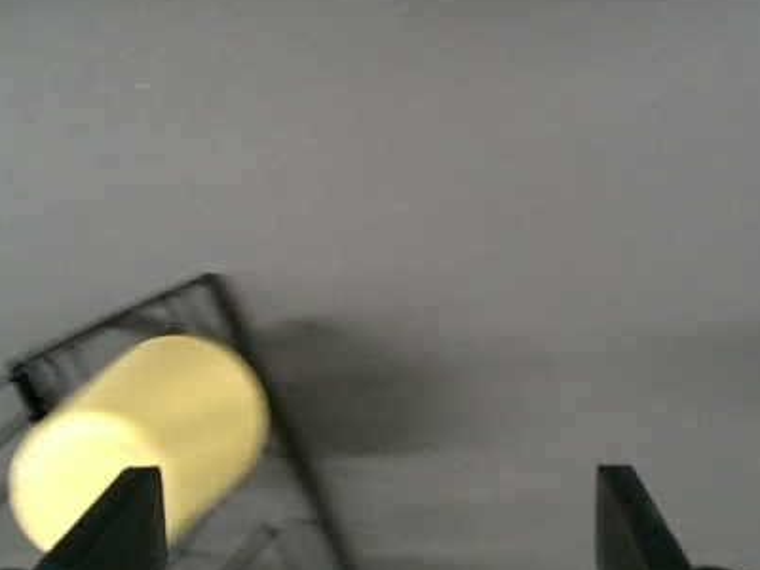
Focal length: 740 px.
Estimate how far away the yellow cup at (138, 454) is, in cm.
27.6
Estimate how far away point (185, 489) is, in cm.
26.2
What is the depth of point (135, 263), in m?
0.392
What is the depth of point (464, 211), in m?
0.368
